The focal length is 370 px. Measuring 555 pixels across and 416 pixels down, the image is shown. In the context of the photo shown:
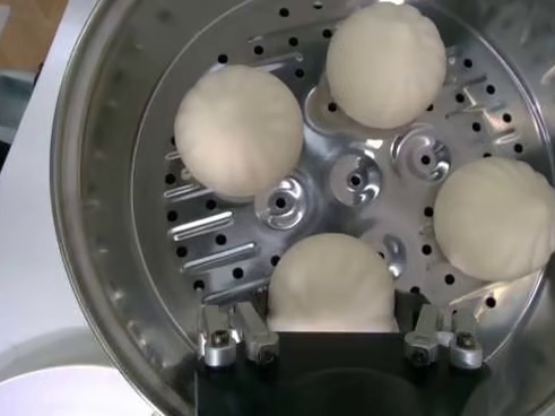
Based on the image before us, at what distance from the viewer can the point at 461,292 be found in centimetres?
22.9

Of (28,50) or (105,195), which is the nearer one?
(105,195)

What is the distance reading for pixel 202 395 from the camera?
5.22 inches

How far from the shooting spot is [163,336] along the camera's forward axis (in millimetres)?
200

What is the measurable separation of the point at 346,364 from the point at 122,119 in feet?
0.570

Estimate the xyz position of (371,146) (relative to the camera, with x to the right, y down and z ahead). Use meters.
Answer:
(0.064, -0.041, 0.245)

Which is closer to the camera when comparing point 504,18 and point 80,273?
point 80,273

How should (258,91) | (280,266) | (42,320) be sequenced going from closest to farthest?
(258,91), (280,266), (42,320)

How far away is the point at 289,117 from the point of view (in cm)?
21.8

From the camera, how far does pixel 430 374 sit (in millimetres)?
137

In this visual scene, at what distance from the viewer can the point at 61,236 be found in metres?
0.170

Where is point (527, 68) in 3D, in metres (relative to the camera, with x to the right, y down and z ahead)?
(0.169, -0.094, 0.234)

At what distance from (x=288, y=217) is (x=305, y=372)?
11.4 cm

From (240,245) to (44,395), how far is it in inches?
9.88

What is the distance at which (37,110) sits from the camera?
40.4cm

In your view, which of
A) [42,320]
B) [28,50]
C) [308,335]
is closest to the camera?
[308,335]

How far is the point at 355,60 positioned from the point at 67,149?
0.159 meters

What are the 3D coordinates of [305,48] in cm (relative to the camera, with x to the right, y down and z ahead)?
(2.0, -11.0, 25.4)

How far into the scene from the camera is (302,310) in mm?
217

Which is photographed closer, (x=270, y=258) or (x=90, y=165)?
(x=90, y=165)

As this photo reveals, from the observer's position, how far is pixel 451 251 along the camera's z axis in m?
0.216

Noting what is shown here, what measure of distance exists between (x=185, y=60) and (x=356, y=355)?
8.04 inches
